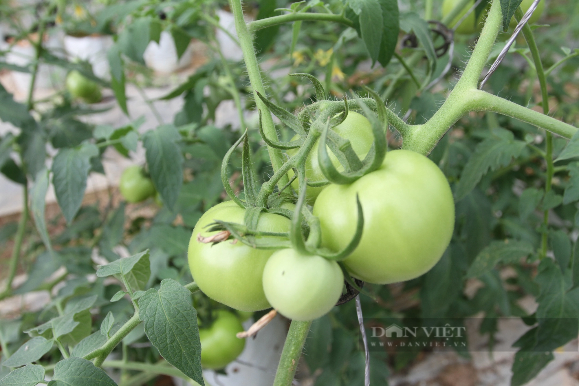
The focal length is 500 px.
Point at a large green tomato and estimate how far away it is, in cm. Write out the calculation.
Pixel: (390, 218)
Edge pixels: (330, 248), (450, 187)
Size in the image = sqrt((450 - 330)^2 + (248 - 187)^2) = 135 px
Actual size ≈ 6.1 cm
Distance from the camera = focal length * actual size / size in the image = 500 * 6.1 / 135 = 22.6 cm
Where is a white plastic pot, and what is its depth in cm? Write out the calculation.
Pixel: (166, 55)
Edge pixels: (144, 51), (190, 60)
Size in the image = sqrt((190 - 144)^2 + (60 - 51)^2) = 47 px
Actual size ≈ 15.9 cm
Distance from the camera = focal length * actual size / size in the image = 500 * 15.9 / 47 = 169.1 cm
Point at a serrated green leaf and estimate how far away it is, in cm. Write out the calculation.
Pixel: (172, 326)
Edge pixels: (161, 282), (201, 384)
Size in the image = sqrt((201 - 161)^2 + (384 - 282)^2) = 110 px
Actual size ≈ 5.8 cm
Distance from the camera = focal length * actual size / size in the image = 500 * 5.8 / 110 = 26.4 cm
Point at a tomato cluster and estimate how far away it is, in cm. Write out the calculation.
Pixel: (315, 278)
Edge pixels: (199, 287), (450, 190)
Size in the image = sqrt((450 - 199)^2 + (287 - 190)^2) = 269 px
Actual size ≈ 12.2 cm
Distance from the camera = focal length * actual size / size in the image = 500 * 12.2 / 269 = 22.7 cm
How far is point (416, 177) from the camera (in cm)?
22.5
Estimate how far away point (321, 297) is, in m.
0.212
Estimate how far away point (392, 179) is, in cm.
22.4
